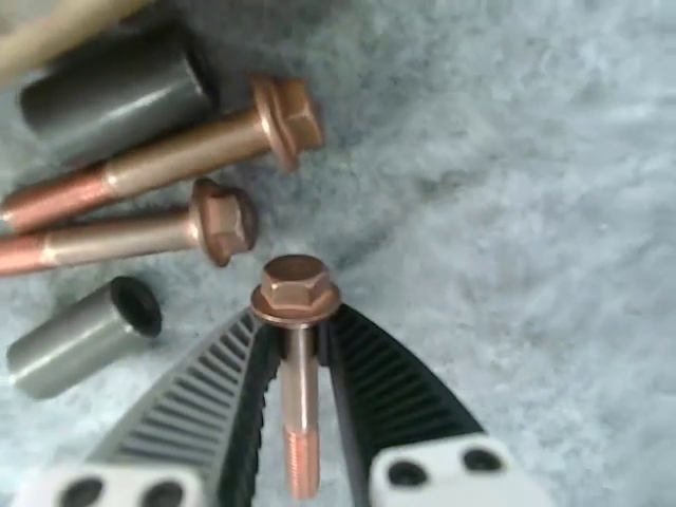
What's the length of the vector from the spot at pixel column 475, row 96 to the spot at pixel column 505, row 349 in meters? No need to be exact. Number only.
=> 0.07
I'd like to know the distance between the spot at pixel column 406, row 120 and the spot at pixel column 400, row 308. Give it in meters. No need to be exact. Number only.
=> 0.05
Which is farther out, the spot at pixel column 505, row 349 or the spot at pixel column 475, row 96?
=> spot at pixel column 505, row 349
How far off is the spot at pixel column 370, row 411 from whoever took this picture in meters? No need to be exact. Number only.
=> 0.09
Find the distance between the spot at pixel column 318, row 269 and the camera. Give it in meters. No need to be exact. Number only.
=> 0.11
